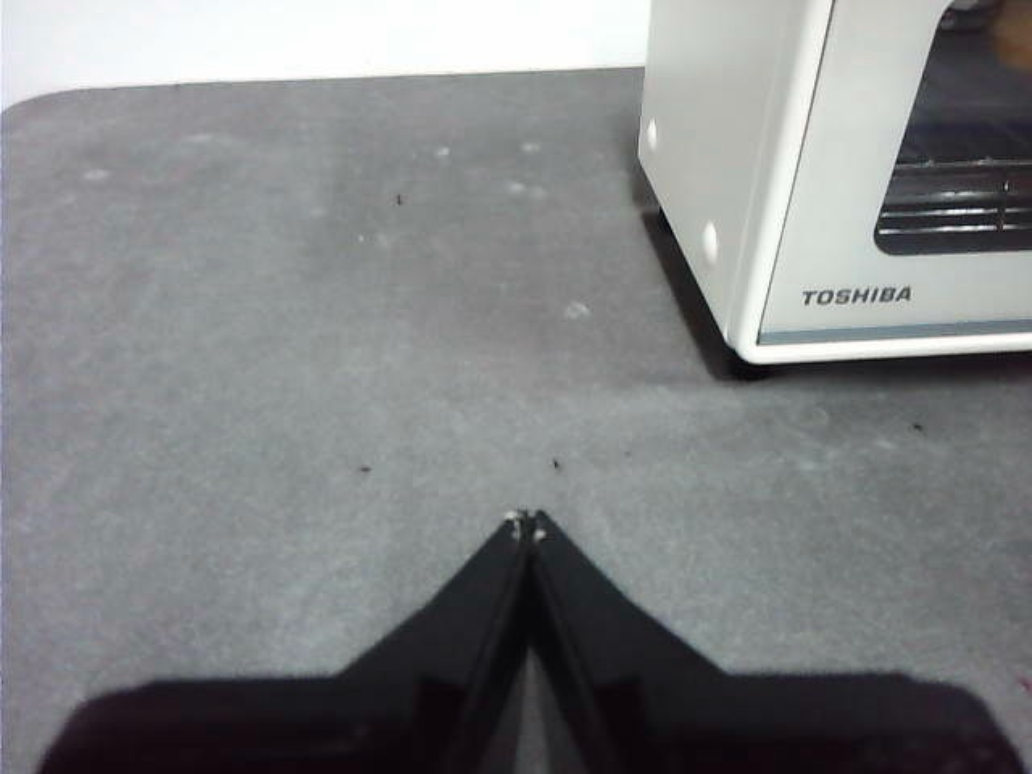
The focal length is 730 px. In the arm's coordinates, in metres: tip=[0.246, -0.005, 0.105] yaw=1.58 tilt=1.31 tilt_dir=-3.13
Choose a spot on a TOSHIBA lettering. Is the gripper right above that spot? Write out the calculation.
TOSHIBA lettering: at (855, 297)
Going straight down, the gripper lands: below the image
Gap right in the image ≈ 0.118 m
Gap up in the image ≈ 0.157 m
Image right, in the arm's axes = (cos(yaw), sin(yaw)) = (cos(1.58), sin(1.58)) = (-0.009, 1.000)
Image up, in the arm's axes = (-sin(yaw), cos(yaw)) = (-1.000, -0.009)
Move = gap right × image right + gap up × image up = 0.118 × (-0.009, 1.000) + 0.157 × (-1.000, -0.009) = (-0.158, 0.117) m
Target = tip + move = (0.246, -0.005) + (-0.158, 0.117) = (0.088, 0.112) m
Distance to move = √((-0.158)² + 0.117²) = 0.197 m
Lined up (within 0.02 m)? 0.197 ≥ 0.02, so no
